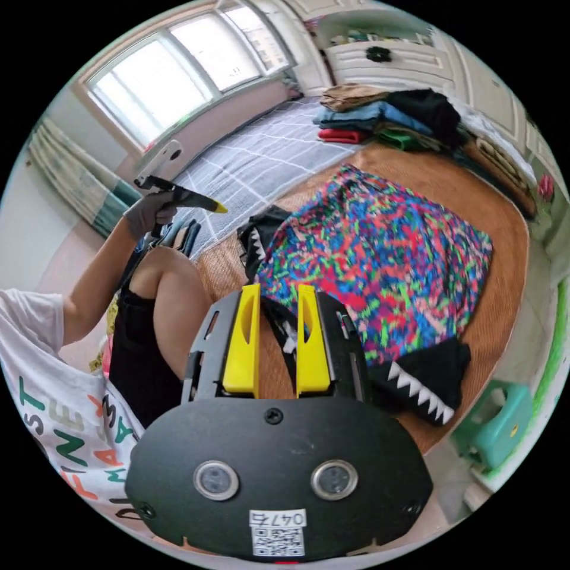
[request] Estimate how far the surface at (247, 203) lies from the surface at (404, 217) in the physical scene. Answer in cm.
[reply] 57.6 centimeters
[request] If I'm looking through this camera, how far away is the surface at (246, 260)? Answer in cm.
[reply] 48.8 centimeters
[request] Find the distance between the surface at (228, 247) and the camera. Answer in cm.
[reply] 55.3 centimeters
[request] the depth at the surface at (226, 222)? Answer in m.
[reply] 0.627 meters
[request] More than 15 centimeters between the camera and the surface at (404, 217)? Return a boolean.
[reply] true
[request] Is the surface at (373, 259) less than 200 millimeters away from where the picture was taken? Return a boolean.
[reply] false
